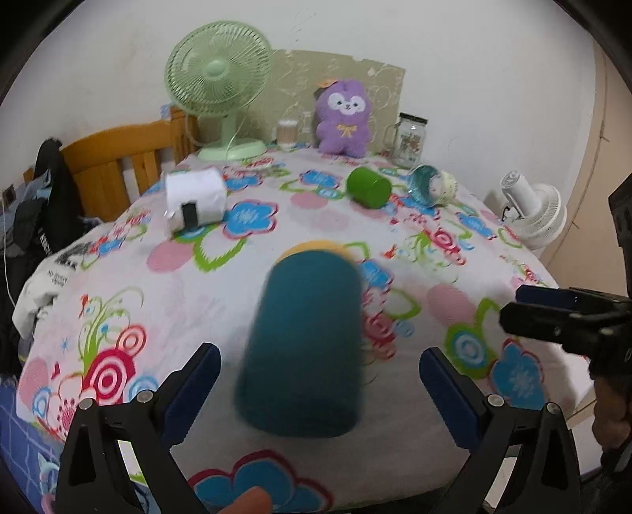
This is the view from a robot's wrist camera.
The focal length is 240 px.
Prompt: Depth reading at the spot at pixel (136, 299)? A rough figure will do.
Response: about 175 mm

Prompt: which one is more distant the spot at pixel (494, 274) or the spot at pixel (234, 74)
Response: the spot at pixel (234, 74)

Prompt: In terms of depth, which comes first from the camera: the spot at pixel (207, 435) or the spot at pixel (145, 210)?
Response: the spot at pixel (207, 435)

